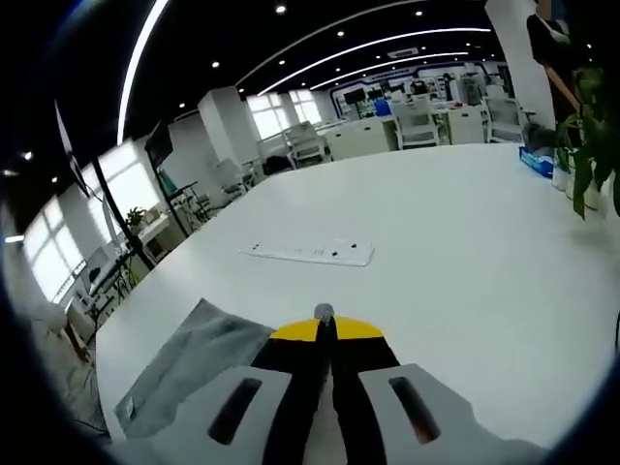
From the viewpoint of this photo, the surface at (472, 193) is 32.3 cm away.
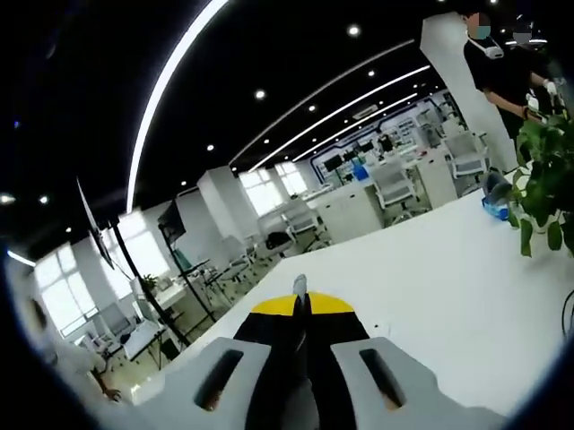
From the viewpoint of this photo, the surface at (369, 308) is 42.5 cm away.
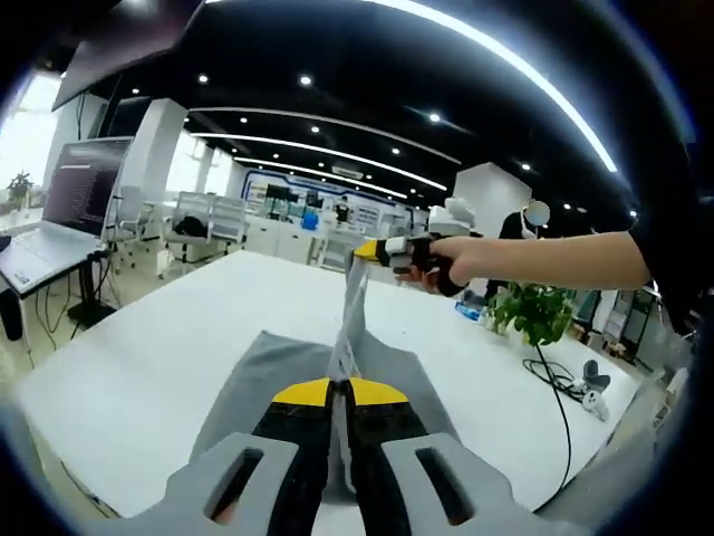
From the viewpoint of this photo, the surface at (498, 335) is 85.5 cm away.
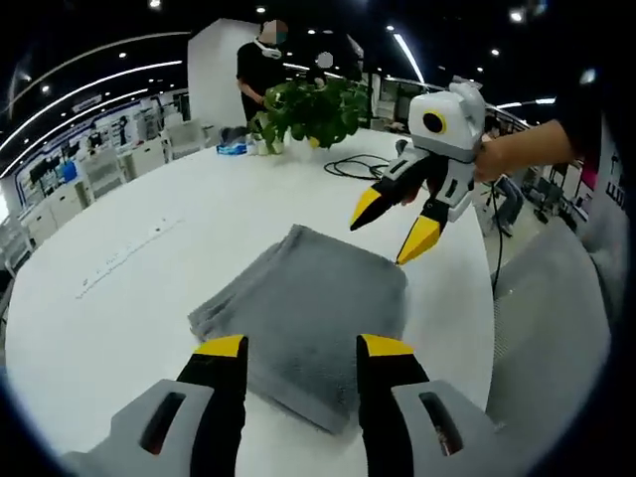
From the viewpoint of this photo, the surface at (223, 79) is 226.8 cm away.
